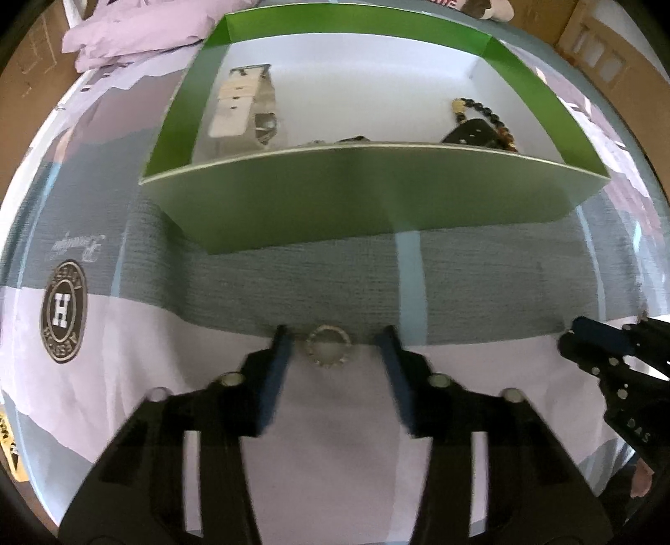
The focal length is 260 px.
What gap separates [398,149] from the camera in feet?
0.246

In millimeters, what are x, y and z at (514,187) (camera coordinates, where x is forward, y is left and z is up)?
(103, -91, 40)

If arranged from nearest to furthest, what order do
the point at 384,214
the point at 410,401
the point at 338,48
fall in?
the point at 410,401
the point at 384,214
the point at 338,48

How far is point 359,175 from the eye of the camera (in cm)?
8.7

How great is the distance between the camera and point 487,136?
0.373 ft

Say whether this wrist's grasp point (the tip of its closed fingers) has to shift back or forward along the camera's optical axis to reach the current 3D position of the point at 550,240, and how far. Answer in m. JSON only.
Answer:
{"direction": "forward", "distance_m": 0.024}

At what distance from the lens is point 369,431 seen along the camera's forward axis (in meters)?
0.110

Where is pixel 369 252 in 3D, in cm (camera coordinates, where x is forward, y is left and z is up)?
(14.0, -1.8, 0.8)

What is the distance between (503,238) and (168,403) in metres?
0.202

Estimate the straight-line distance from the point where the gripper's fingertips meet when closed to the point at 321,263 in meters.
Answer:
0.038

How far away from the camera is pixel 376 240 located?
142 mm

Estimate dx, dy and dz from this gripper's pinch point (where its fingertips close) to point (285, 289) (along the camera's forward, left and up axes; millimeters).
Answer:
(0, 25, 23)

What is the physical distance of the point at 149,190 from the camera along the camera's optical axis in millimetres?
70

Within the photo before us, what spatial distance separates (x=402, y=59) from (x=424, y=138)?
0.121m

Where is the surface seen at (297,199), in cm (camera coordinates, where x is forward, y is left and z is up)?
(9.7, 1.5, 2.6)

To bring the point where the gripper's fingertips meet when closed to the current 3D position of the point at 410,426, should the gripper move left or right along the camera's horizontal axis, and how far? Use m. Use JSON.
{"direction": "right", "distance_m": 0.024}

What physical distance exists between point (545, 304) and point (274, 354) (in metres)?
0.177

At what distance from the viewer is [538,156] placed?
16.6 cm

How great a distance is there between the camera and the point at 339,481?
9.9cm

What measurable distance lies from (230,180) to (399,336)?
0.106 m

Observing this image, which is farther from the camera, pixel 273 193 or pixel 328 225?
pixel 328 225

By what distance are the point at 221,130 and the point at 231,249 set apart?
0.062 meters

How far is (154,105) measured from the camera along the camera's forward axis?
0.178 metres

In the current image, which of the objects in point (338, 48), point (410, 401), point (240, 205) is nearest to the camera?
point (410, 401)

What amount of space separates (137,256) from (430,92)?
26.8 cm

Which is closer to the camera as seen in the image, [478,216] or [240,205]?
[240,205]

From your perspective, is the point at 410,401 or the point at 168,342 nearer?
the point at 410,401
